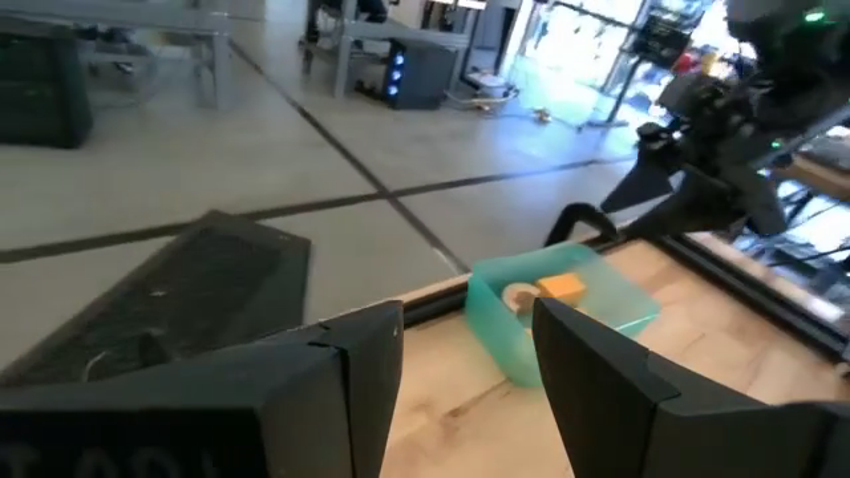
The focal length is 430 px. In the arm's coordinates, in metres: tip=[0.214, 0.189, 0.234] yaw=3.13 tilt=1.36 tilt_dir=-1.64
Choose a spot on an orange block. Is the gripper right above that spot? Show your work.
Orange block: at (562, 286)
Where the gripper would land: below the picture
Offset right in the picture ≈ 0.209 m
Offset up in the picture ≈ 0.328 m
Picture right, in the arm's axes = (cos(yaw), sin(yaw)) = (cos(3.13), sin(3.13)) = (-1.000, 0.012)
Picture up, in the arm's axes = (-sin(yaw), cos(yaw)) = (-0.012, -1.000)
Move = offset right × picture right + offset up × picture up = 0.209 × (-1.000, 0.012) + 0.328 × (-0.012, -1.000) = (-0.213, -0.325) m
Goal = tip + move = (0.214, 0.189) + (-0.213, -0.325) = (0.001, -0.136) m
Distance to move = √((-0.213)² + (-0.325)²) = 0.389 m
Lined up (within 0.02 m)? 0.389 ≥ 0.02, so no
